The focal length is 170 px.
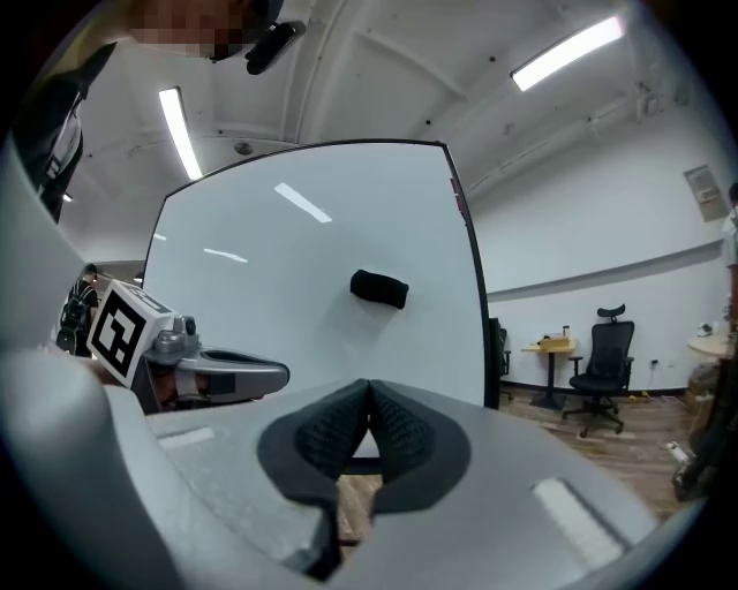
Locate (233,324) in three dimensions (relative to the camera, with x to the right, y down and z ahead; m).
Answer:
(-0.339, 0.075, 0.366)

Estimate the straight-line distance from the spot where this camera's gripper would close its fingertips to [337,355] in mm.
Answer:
270

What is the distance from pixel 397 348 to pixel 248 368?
0.285 meters

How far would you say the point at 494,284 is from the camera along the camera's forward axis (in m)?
2.265

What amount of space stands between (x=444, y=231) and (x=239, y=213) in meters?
0.578

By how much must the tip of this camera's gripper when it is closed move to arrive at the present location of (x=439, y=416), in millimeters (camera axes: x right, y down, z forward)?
(36, -1, -44)

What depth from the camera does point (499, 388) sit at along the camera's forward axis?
327mm

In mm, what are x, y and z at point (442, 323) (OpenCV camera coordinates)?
(159, 64, 368)

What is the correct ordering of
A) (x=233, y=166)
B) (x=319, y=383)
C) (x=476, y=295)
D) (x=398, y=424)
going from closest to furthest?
(x=398, y=424)
(x=319, y=383)
(x=476, y=295)
(x=233, y=166)

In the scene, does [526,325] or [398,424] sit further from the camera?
[526,325]

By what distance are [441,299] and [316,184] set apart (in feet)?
1.458

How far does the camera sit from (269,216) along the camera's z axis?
1.357 ft

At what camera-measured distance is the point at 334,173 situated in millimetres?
435

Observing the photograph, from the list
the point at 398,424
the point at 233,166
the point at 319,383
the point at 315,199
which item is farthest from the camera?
the point at 233,166

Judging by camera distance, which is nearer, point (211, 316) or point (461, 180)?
point (211, 316)

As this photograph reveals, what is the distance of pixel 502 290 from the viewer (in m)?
2.165

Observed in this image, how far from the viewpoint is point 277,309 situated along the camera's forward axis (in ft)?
1.225

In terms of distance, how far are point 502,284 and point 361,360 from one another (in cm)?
264.4

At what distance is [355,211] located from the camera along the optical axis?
41.3 cm

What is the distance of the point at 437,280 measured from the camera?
384mm

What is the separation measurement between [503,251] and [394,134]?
7.339 feet

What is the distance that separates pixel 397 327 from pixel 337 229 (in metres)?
0.269

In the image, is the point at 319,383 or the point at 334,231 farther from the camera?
the point at 334,231

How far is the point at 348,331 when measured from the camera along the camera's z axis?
0.366 m

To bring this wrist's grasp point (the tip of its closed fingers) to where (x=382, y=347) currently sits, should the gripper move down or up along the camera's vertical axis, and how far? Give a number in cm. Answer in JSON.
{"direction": "down", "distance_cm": 6.0}

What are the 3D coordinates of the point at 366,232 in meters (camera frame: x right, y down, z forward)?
(-0.010, -0.149, 0.404)

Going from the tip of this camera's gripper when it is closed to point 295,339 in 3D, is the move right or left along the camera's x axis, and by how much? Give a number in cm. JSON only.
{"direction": "left", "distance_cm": 15.8}
